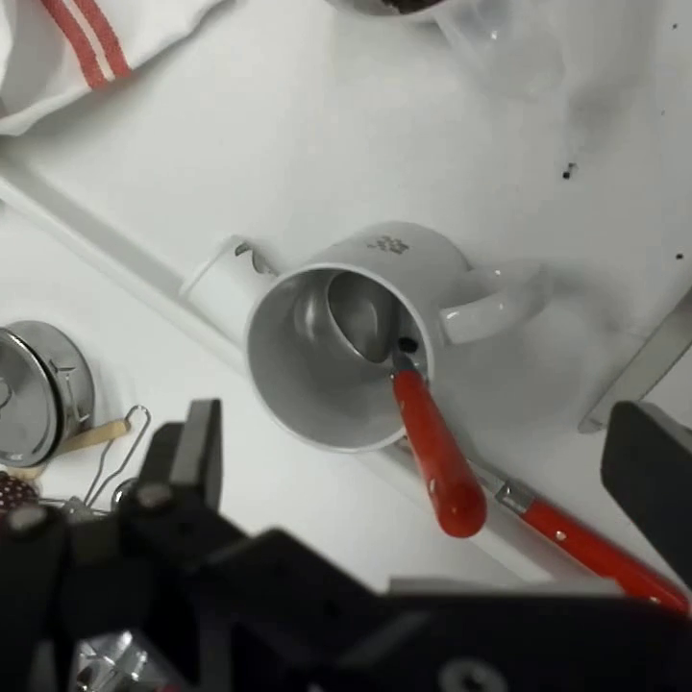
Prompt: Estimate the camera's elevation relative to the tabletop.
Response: The camera is at 35 centimetres.

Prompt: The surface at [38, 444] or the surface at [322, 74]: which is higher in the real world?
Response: It's the surface at [38, 444].

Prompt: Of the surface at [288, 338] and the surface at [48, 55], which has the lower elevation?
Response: It's the surface at [48, 55].

